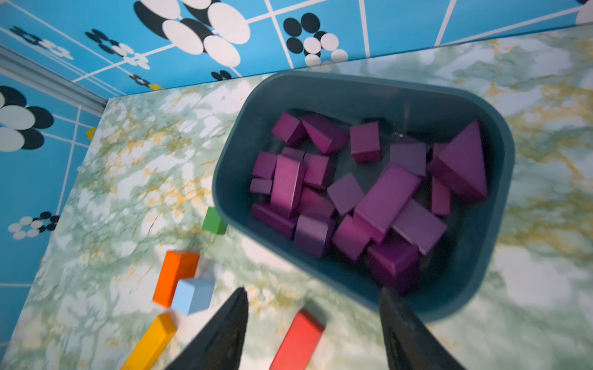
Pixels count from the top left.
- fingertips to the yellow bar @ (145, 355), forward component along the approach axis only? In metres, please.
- ~0.075 metres
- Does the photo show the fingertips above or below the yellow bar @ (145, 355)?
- above
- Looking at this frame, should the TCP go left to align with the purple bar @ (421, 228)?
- no
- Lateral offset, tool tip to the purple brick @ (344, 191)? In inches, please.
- 1.3 inches right
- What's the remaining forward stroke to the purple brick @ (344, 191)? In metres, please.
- ~0.112 metres
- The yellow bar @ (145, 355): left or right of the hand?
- left
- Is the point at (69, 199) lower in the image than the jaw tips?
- no
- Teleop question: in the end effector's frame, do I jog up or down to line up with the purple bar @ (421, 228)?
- down
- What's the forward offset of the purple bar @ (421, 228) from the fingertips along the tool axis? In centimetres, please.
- ~7.4 centimetres
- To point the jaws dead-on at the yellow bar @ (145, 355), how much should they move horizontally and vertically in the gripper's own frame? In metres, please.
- 0.203 metres left, then 0.207 metres down
